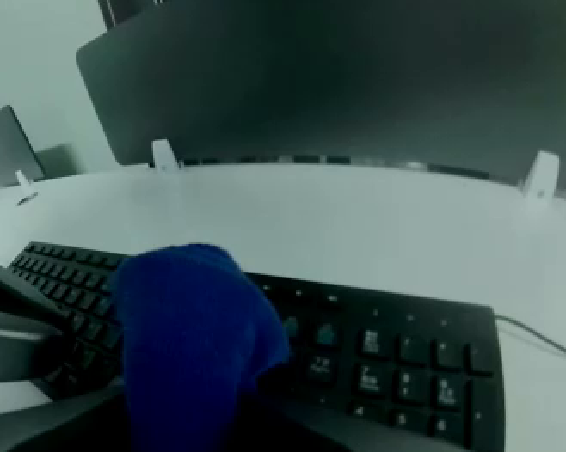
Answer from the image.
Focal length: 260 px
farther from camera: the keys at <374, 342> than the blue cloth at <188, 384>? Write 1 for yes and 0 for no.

1

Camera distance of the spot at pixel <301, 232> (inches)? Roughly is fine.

10 in

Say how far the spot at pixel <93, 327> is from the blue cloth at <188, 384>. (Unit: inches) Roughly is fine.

5 in

